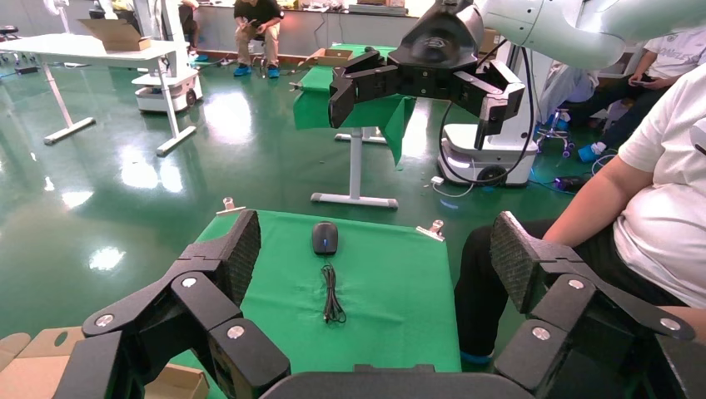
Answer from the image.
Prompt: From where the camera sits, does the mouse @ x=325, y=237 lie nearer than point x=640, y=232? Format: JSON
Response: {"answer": false}

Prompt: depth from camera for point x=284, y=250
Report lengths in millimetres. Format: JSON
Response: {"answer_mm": 841}

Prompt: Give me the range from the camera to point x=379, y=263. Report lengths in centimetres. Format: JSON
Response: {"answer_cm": 81.6}

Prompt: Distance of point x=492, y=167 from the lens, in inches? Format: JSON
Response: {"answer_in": 88.0}

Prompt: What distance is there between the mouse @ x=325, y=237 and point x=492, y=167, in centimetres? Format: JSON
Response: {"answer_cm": 170.1}

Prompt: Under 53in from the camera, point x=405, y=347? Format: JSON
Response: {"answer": true}

